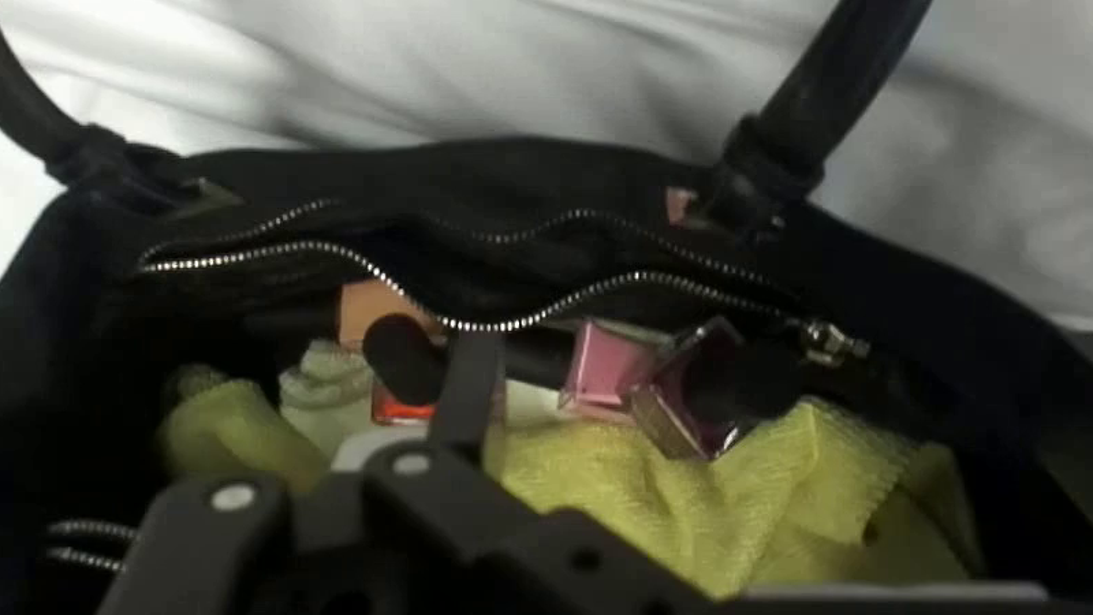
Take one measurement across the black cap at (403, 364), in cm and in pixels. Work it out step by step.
Actual span ≈ 2.0 cm
Endpoints: (382, 387), (430, 337)
Apparent span = √((430 - 382)² + (387 - 337)²) = 69 px
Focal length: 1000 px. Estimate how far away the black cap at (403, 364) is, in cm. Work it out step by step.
Depth = focal length × actual span / apparent span = 1000 × 2.0 / 69 = 29.0 cm
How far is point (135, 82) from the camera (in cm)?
33.2
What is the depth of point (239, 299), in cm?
30.0
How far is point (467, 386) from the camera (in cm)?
13.7
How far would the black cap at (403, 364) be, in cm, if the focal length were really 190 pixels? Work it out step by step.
Depth = focal length × actual span / apparent span = 190 × 2.0 / 69 = 5.5 cm
